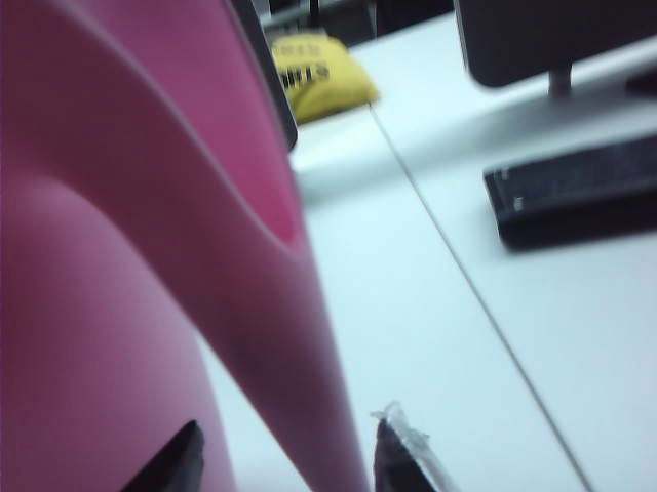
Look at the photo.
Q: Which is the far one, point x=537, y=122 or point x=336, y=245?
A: point x=537, y=122
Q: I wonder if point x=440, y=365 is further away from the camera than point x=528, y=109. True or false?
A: False.
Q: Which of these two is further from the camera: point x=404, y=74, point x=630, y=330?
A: point x=404, y=74
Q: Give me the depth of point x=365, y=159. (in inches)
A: 21.4
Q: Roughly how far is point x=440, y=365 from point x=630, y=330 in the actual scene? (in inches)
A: 3.7
